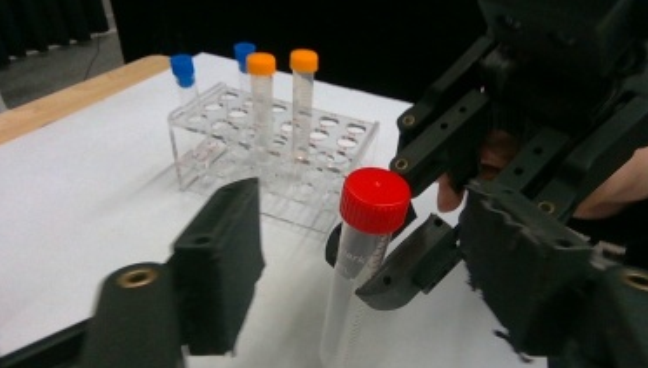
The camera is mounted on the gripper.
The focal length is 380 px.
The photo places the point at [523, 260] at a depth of 7.3 centimetres.
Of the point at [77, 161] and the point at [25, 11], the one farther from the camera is the point at [25, 11].
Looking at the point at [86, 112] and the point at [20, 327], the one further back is the point at [86, 112].
